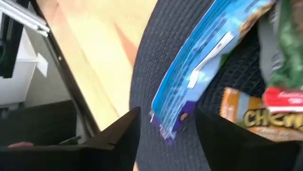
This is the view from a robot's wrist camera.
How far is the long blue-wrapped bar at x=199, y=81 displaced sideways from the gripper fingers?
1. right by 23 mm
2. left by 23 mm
1
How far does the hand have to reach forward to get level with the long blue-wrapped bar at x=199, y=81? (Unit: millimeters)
9 mm.
